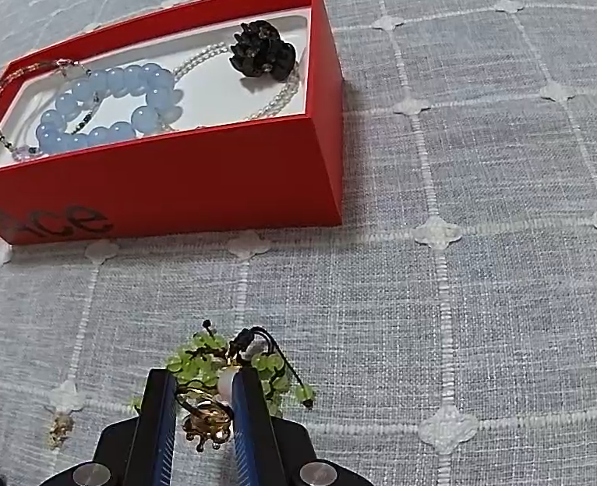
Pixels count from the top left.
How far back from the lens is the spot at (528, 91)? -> The camera is 19.8 centimeters from the spot at (528, 91).
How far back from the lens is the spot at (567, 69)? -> The camera is 19.9 centimeters from the spot at (567, 69).
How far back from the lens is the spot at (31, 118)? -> The camera is 21.7 centimeters from the spot at (31, 118).
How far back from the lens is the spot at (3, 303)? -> The camera is 20.9 centimeters from the spot at (3, 303).
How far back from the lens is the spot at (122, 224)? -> The camera is 19.9 centimeters from the spot at (122, 224).
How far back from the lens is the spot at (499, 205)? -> The camera is 17.3 centimeters from the spot at (499, 205).
